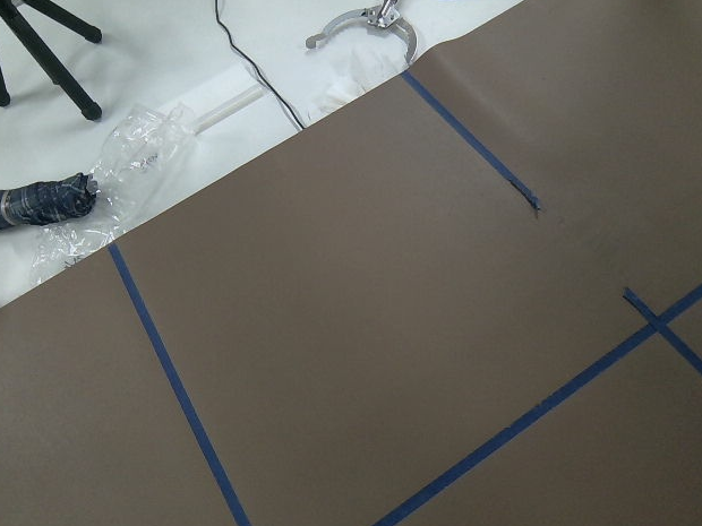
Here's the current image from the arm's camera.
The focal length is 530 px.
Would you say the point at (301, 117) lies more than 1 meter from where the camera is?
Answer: No
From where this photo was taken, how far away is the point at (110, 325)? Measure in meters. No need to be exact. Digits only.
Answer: 0.55
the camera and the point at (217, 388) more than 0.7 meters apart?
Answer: No
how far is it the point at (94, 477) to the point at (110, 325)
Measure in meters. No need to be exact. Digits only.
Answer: 0.15
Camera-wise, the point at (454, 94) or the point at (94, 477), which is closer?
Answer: point at (94, 477)
